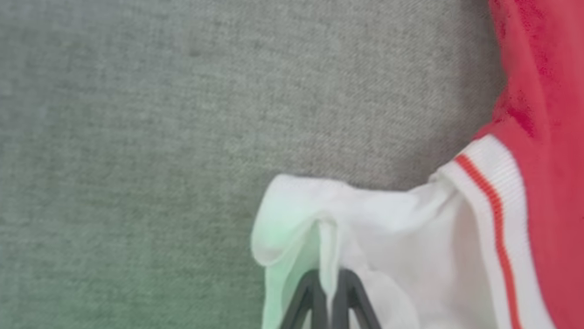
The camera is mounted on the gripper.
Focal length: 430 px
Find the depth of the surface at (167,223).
Approx. 11.0cm.
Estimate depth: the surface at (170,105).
Approx. 11.5cm.
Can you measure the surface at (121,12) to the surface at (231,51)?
Approx. 2.8cm.
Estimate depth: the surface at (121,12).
Approx. 11.7cm.
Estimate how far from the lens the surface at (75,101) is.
Approx. 11.1cm.
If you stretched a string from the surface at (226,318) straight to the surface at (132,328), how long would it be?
Approx. 2.2cm.
